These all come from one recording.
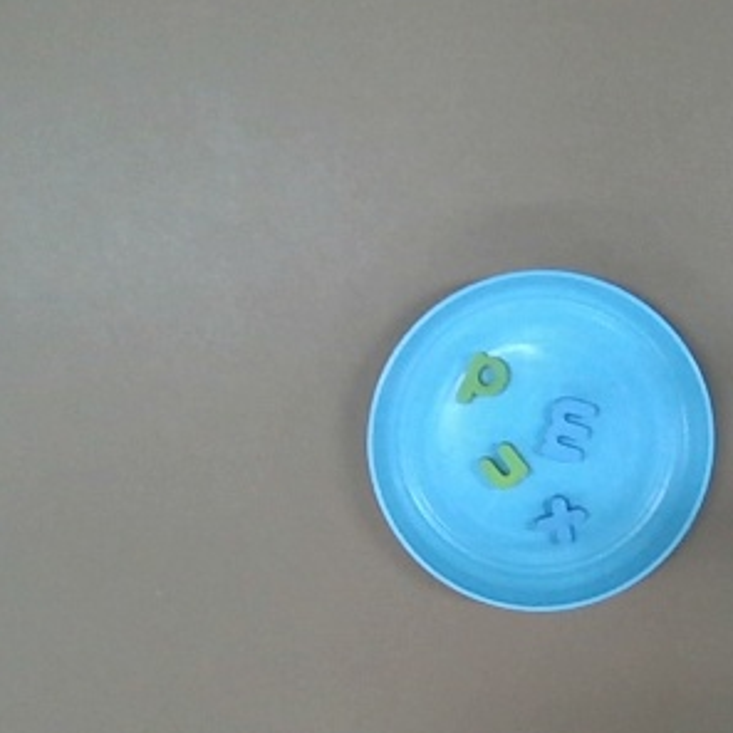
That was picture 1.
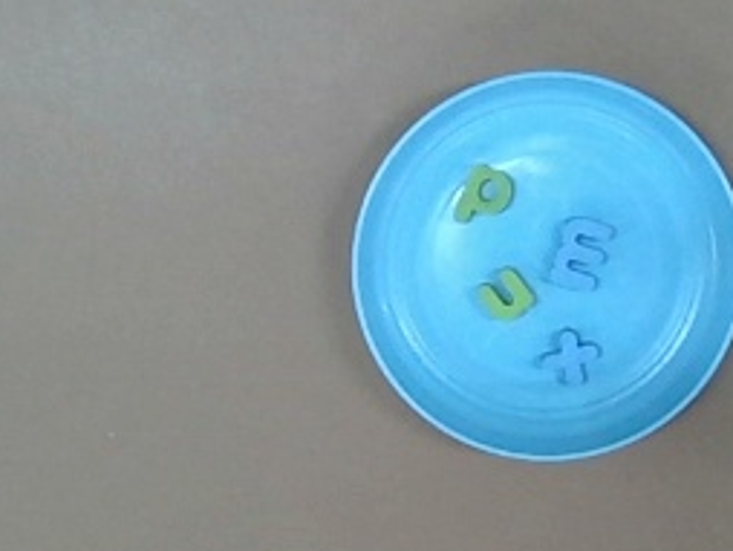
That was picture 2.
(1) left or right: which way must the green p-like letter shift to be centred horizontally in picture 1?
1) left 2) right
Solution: 1
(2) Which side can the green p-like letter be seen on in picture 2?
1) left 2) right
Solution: 2
